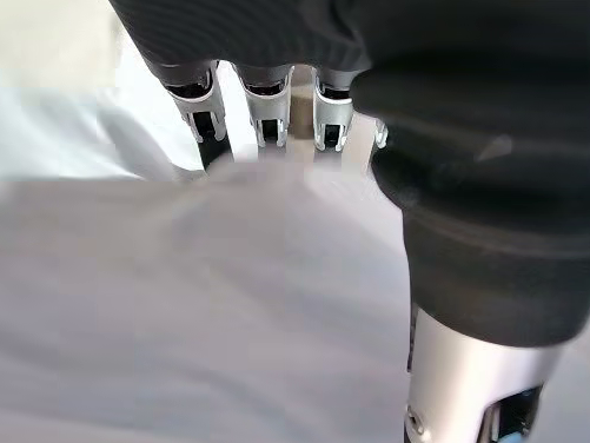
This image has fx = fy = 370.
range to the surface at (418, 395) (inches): 3
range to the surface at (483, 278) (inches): 2
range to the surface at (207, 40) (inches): 3
